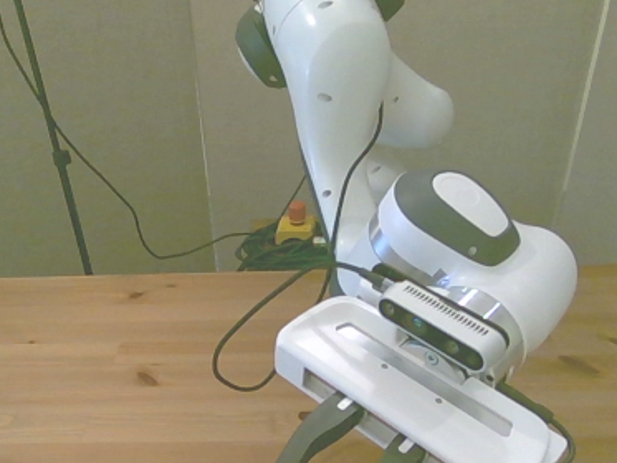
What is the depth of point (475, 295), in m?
0.47
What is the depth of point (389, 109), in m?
0.62
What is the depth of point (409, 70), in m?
0.60
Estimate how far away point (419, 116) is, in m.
0.63
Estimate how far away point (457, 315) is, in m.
0.46
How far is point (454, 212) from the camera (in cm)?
47.4
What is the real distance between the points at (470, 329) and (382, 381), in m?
0.07
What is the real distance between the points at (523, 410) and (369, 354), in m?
0.11
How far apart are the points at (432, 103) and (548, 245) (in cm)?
19.5
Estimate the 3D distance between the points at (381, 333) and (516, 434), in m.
0.12
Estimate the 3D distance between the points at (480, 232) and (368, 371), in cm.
13.4
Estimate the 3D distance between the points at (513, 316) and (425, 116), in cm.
25.9
